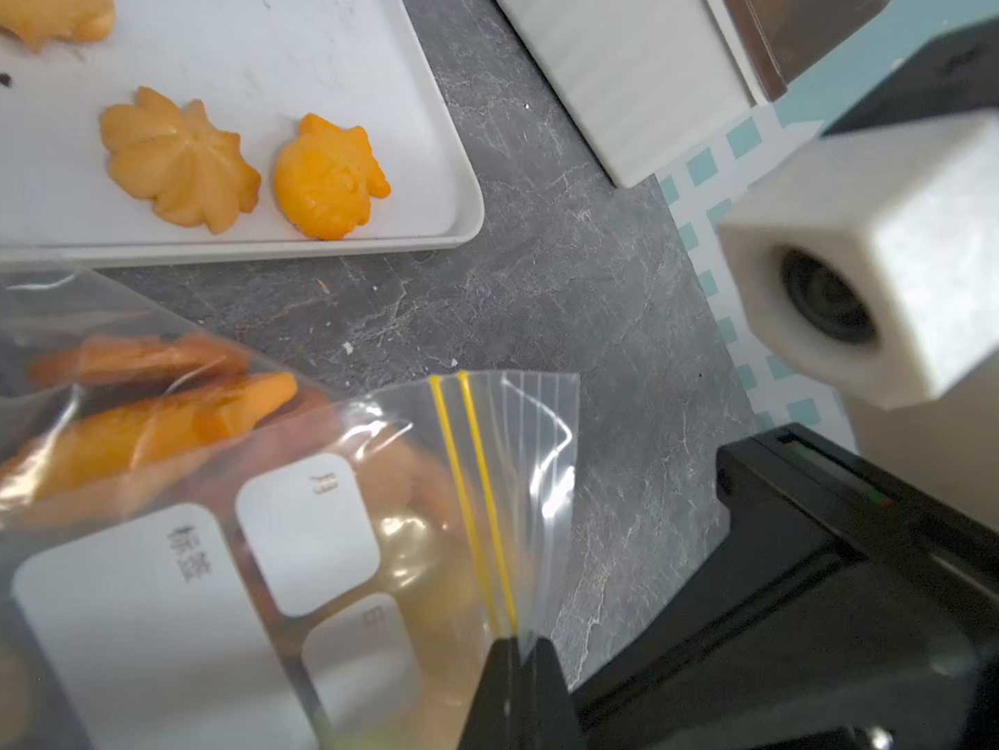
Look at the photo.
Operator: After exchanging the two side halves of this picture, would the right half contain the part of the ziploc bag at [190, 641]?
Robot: yes
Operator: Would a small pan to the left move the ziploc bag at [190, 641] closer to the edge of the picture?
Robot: no
